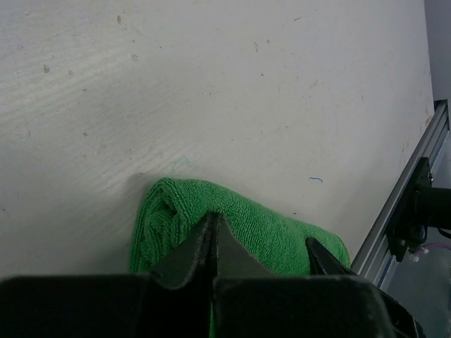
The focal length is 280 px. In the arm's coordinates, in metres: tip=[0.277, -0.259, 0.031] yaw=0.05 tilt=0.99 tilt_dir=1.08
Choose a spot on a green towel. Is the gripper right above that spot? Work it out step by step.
Green towel: at (176, 204)
Where the gripper would land: (188, 209)
Error right in the picture: about -0.026 m
Error up in the picture: about 0.009 m
Picture right, in the arm's axes = (cos(yaw), sin(yaw)) = (cos(0.05), sin(0.05)) = (0.999, 0.050)
Picture up, in the arm's axes = (-sin(yaw), cos(yaw)) = (-0.050, 0.999)
Move = error right * picture right + error up * picture up = -0.026 * (0.999, 0.050) + 0.009 * (-0.050, 0.999) = (-0.026, 0.008) m
Goal = tip + move = (0.277, -0.259) + (-0.026, 0.008) = (0.251, -0.251) m
Length of the move = sqrt((-0.026)^2 + 0.008^2) = 0.027 m
Lined up (within 0.02 m)? 0.027 >= 0.02, so no
